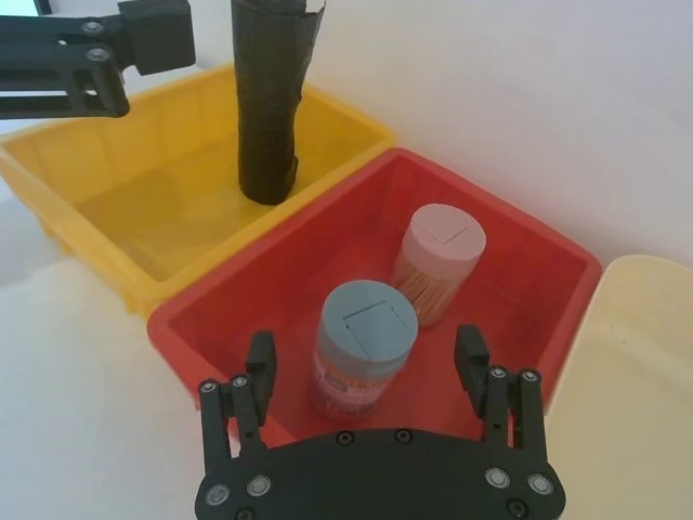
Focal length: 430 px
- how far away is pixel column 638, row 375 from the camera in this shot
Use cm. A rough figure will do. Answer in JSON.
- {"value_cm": 32}
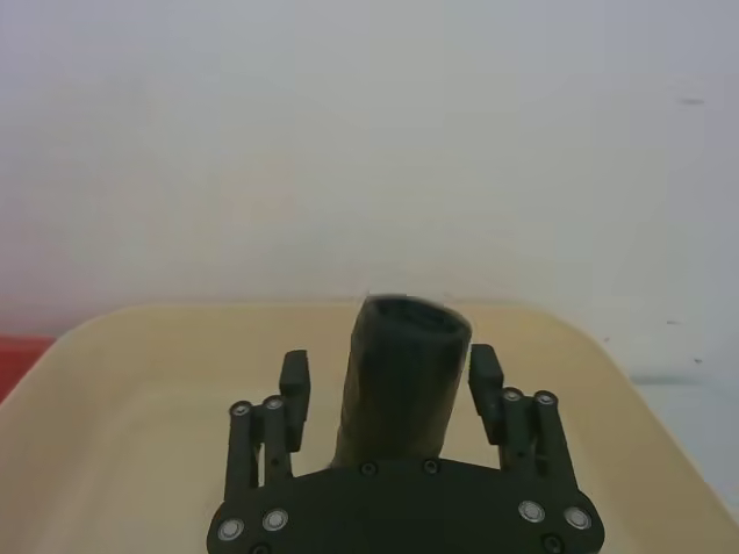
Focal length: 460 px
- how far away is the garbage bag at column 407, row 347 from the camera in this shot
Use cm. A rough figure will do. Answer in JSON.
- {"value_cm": 15}
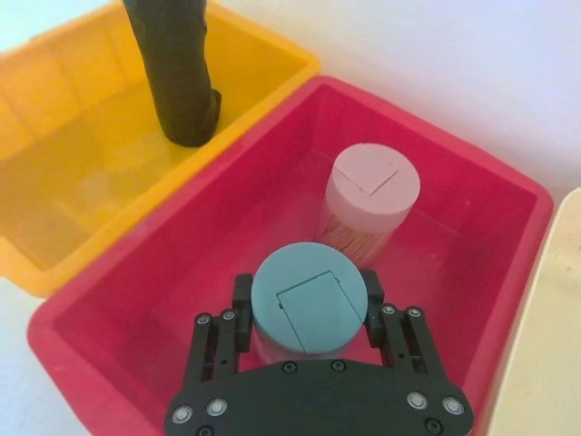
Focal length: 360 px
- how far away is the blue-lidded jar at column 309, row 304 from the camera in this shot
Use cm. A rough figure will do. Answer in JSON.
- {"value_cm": 15}
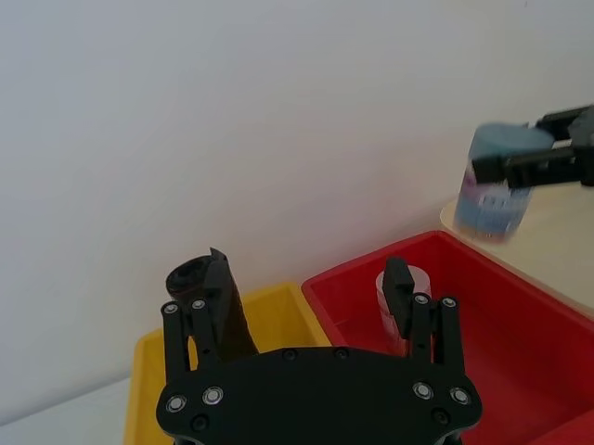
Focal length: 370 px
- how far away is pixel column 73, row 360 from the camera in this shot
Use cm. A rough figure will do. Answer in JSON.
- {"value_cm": 41}
